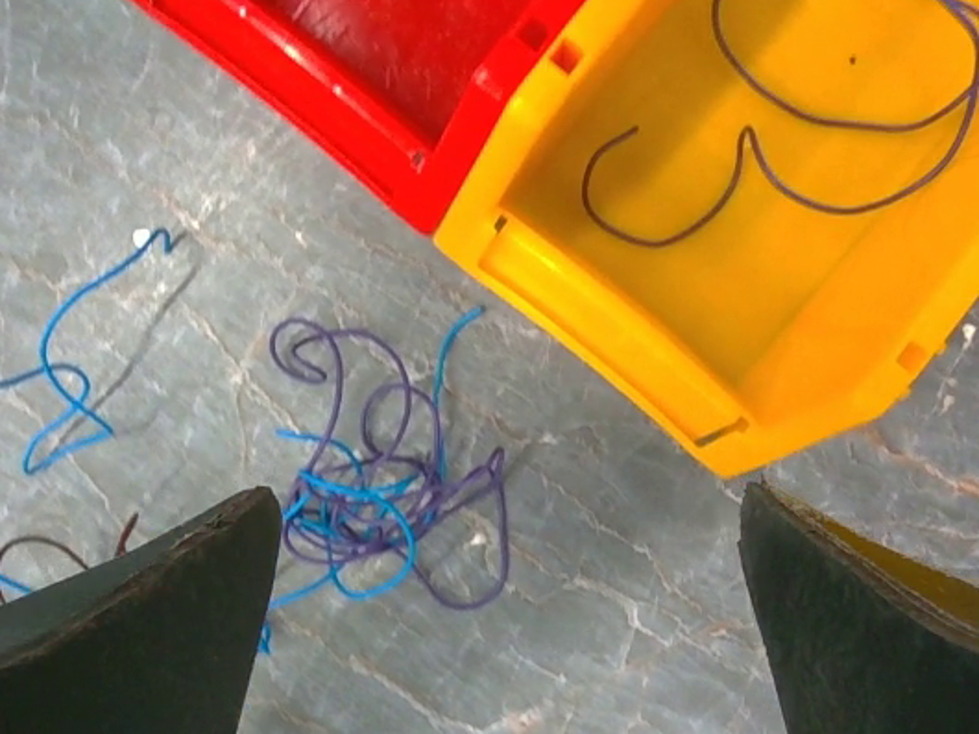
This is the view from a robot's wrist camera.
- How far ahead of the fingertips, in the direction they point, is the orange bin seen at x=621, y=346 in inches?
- 3.3 in
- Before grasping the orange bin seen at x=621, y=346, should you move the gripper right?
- Yes
